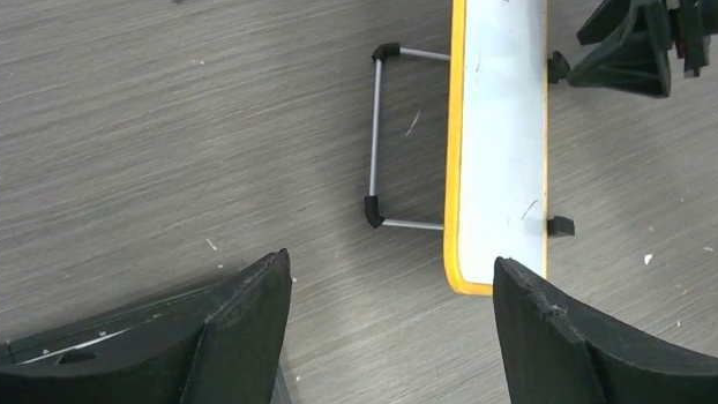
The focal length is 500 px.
**Along the approach direction, how far must the gripper still advance to reach the whiteboard at pixel 501,23? No need to be exact. Spell it out.**
One hundred ninety-three millimetres.

**Lateral offset direction of the whiteboard at pixel 501,23 relative to the TCP: left or right?**
Right.

**you're the gripper. is the thin metal rod at pixel 406,51 less than 200 millimetres from your fingertips? Return a boolean.**
False

